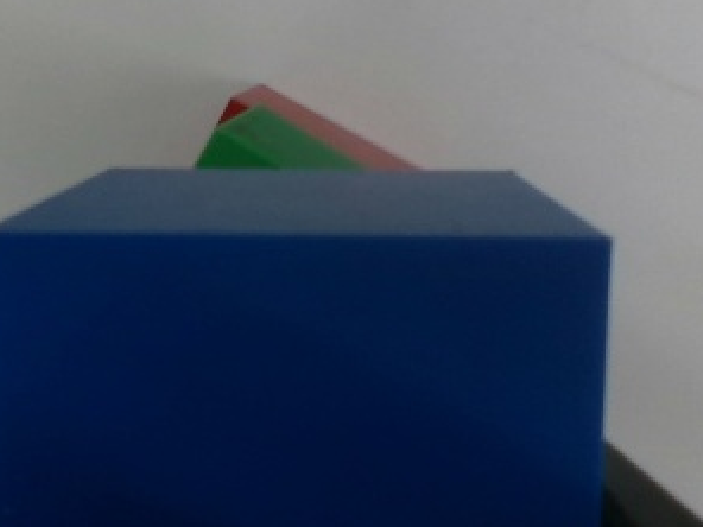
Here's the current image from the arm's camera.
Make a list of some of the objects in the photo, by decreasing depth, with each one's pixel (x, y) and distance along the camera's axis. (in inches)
red block: [374, 157], 9.4 in
green block: [255, 138], 7.1 in

